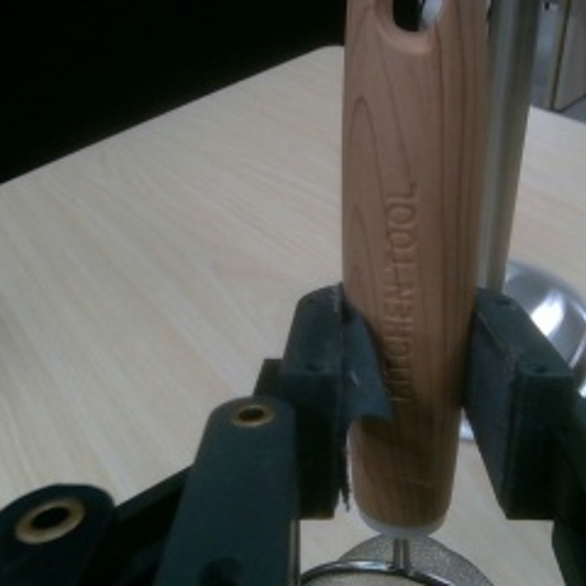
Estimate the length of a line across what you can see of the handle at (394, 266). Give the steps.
Real size ≈ 2.2 cm
Edges: (345, 265), (474, 269)
Size in the image = √((474 − 345)² + (269 − 265)²) = 129 px
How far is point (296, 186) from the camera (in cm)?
46.3
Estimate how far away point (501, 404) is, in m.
0.079
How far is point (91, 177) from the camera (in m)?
0.508
